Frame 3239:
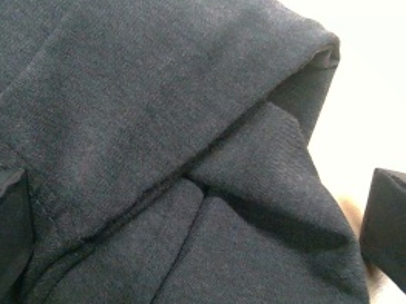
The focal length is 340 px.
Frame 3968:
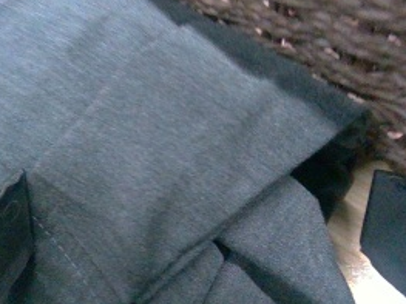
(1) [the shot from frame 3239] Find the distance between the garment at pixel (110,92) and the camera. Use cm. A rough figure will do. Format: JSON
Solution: {"value_cm": 9}
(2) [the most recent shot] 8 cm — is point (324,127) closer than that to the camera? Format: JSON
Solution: {"value": false}
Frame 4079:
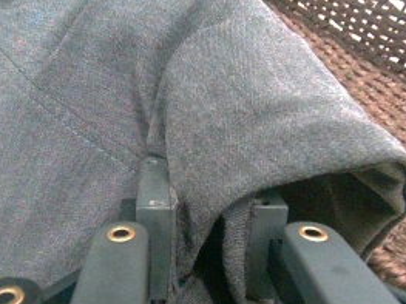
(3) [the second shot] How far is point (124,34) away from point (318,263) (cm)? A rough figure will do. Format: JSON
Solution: {"value_cm": 10}
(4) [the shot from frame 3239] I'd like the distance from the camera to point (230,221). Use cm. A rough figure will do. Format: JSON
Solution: {"value_cm": 9}
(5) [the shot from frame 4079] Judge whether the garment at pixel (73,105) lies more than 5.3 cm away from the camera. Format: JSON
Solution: {"value": true}
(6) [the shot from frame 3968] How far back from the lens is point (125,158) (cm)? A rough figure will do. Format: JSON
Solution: {"value_cm": 10}
